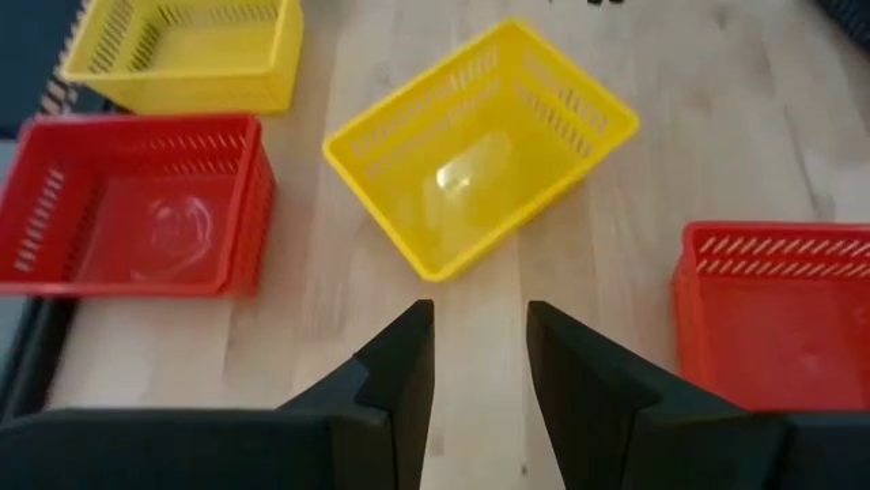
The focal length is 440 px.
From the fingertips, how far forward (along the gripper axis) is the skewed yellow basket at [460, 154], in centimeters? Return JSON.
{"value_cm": 22.1}
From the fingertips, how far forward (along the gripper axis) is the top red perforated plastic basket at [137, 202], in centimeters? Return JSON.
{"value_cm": 20.5}
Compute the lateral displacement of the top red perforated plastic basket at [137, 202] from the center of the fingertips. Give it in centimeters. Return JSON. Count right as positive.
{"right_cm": -22.4}
